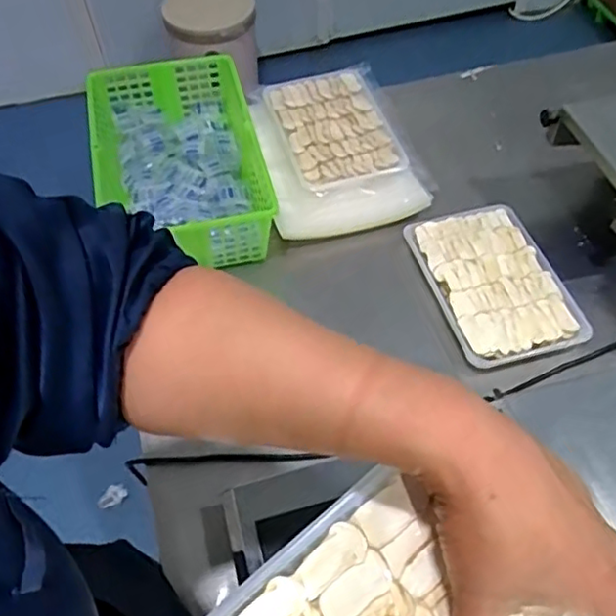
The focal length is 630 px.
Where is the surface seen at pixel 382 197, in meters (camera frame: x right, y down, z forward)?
(0.101, -0.151, 0.855)

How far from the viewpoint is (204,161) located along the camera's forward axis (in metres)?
0.898

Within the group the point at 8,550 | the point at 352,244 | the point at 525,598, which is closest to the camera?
the point at 8,550

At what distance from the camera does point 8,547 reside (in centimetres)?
20.1

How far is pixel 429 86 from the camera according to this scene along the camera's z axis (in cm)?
101.9

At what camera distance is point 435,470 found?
0.857 feet

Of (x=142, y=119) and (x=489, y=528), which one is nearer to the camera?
(x=489, y=528)

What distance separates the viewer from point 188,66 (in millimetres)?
901

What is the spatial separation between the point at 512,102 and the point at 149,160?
58.0 cm

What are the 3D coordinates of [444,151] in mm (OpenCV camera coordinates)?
(200, -230, 922)

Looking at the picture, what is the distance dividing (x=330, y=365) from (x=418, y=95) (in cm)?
82.7

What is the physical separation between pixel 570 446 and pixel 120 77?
0.734 m

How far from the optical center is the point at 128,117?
2.990ft

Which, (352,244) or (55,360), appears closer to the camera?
(55,360)

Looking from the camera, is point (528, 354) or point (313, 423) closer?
point (313, 423)

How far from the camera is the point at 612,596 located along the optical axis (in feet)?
0.919

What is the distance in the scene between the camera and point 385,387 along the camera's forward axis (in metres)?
0.269

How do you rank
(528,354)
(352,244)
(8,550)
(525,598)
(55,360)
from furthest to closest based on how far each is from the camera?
(352,244) → (528,354) → (525,598) → (55,360) → (8,550)

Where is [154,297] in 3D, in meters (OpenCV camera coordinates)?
(-0.066, -0.004, 0.273)

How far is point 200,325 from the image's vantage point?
0.885 ft

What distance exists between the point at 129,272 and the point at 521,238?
0.676 m

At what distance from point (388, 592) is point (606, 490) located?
1.003 feet

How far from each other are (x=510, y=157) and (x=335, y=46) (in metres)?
1.500
